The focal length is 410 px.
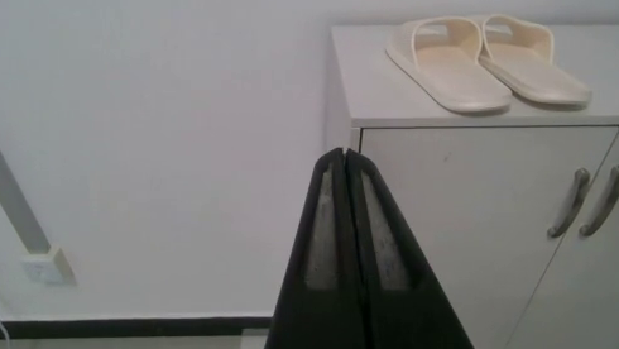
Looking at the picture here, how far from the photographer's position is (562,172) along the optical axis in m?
0.46

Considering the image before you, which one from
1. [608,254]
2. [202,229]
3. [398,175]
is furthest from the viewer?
[202,229]

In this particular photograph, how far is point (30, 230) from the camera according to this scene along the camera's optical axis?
86.4 cm

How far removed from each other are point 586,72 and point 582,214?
0.585ft

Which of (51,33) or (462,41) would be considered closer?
(462,41)

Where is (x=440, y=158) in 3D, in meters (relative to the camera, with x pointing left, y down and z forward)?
(-0.137, -0.017, 0.431)

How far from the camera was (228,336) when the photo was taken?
1092 mm

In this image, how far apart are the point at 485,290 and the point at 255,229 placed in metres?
0.49

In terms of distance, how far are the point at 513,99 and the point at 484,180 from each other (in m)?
0.09

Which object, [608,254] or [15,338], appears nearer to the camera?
[608,254]

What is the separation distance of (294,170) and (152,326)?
615mm

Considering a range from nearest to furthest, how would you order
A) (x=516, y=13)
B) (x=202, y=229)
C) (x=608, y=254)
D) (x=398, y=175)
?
(x=398, y=175), (x=608, y=254), (x=516, y=13), (x=202, y=229)

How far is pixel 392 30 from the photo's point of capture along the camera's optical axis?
0.63m

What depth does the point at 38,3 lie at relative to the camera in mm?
625

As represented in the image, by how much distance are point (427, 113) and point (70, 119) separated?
0.64m

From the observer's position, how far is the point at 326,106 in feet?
2.39

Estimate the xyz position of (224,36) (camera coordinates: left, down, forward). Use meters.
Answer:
(0.138, -0.223, 0.665)

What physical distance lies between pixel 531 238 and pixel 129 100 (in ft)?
2.17

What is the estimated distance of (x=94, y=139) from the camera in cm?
75.6

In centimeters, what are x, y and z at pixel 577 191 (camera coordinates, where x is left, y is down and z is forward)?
(-30.6, 1.9, 46.4)

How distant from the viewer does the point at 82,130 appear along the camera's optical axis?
2.446 feet

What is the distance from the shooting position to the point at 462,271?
54.9 cm

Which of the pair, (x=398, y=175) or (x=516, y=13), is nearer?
(x=398, y=175)
